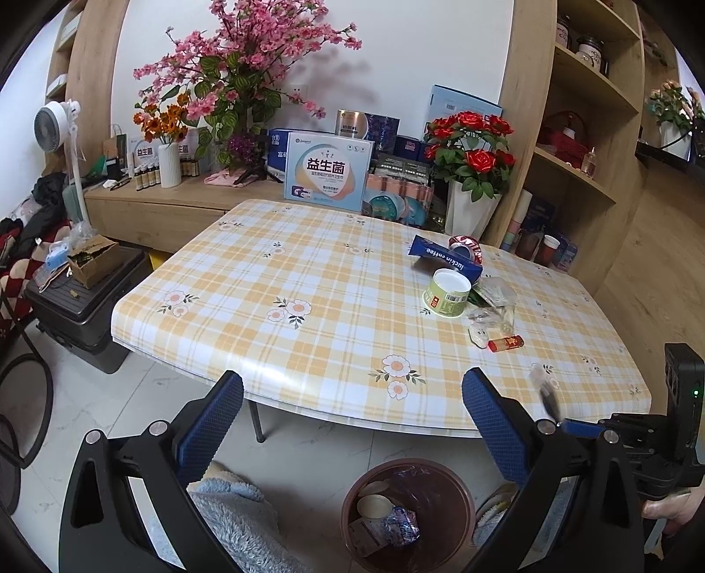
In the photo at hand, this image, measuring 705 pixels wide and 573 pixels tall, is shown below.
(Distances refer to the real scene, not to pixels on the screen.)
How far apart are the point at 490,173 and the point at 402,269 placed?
0.42 meters

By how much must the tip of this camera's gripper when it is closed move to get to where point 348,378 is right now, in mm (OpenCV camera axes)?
(-3, 72, 198)

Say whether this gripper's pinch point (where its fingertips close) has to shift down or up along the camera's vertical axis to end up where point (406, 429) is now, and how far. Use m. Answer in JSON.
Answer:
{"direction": "down", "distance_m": 0.137}

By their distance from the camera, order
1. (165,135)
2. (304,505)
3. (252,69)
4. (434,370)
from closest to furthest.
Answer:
(434,370) < (304,505) < (252,69) < (165,135)

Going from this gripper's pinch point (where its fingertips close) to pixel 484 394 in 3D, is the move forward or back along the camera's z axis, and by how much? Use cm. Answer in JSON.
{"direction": "back", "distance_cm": 4.2}

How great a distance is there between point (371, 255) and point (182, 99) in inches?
39.82

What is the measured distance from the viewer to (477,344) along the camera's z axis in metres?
0.40

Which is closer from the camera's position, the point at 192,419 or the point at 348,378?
the point at 192,419

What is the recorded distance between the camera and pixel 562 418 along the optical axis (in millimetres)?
297

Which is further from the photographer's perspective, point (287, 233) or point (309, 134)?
point (309, 134)

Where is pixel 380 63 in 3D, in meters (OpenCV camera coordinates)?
(0.115, -0.890, 0.766)

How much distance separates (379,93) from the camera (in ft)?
2.78

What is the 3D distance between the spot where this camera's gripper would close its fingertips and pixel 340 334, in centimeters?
25.9

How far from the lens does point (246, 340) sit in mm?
346

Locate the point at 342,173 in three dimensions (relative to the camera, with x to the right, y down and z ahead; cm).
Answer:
(-2.6, -37.6, 79.9)

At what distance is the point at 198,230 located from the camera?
2.847 ft

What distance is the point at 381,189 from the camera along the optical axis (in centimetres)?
74.3

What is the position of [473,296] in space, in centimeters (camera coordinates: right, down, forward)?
(24.0, 0.7, 49.3)

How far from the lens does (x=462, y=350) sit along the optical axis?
0.40 meters

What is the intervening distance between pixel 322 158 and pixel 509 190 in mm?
590

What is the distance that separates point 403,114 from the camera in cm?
88.0

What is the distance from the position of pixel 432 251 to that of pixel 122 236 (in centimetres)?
137.4

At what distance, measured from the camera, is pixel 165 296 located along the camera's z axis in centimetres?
37.9

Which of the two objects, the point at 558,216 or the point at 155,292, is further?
the point at 558,216

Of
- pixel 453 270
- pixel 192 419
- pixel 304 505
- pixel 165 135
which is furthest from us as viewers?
pixel 165 135

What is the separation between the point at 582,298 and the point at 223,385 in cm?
96.6

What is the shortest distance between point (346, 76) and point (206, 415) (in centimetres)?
116.5
